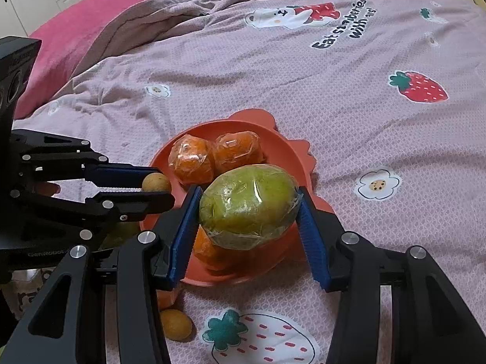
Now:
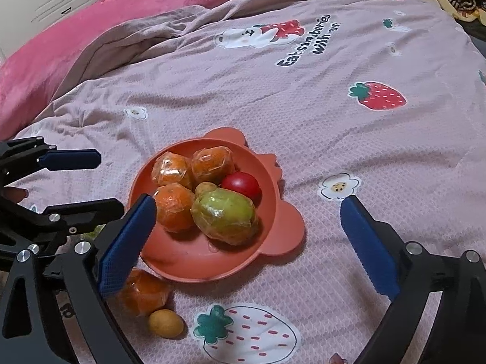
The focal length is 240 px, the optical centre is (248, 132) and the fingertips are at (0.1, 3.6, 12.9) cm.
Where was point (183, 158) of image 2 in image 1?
[204, 141]
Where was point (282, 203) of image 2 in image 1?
[315, 199]
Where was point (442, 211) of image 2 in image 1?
[481, 220]
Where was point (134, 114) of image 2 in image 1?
[156, 92]
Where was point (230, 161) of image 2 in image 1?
[258, 148]
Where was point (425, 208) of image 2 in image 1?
[466, 216]
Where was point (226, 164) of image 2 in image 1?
[253, 151]
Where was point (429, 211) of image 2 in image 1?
[469, 220]
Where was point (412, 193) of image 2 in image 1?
[454, 198]
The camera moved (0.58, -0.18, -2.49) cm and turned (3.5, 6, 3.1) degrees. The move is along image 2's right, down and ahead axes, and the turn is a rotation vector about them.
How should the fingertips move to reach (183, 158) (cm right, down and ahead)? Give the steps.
Match in image 1: (204, 141)
Lens distortion: small
Without the rotation = (204, 141) rotated by (-3.5, -6, -3.1) degrees = (178, 159)
Shift in x = 178 − 183 = -5 px, too small to triangulate
Estimated depth ≈ 22.8 cm
Right of the camera ≈ -6.4 cm
Down from the camera ≈ 2.5 cm
Offset = (right, down, depth) − fingertips = (-6.4, 2.5, 22.8) − (0.1, 3.6, 12.9) = (-6.5, -1.1, 9.9) cm
Between the fingers? no
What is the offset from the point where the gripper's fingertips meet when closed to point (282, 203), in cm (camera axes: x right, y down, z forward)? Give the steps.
Match in image 1: (315, 199)
Lens distortion: too large to triangulate
Estimated depth ≈ 17.8 cm
Right of the camera ≈ 2.7 cm
Down from the camera ≈ 5.5 cm
Offset = (right, down, depth) − fingertips = (2.7, 5.5, 17.8) − (0.1, 3.6, 12.9) = (2.6, 1.9, 4.9) cm
Between the fingers? no
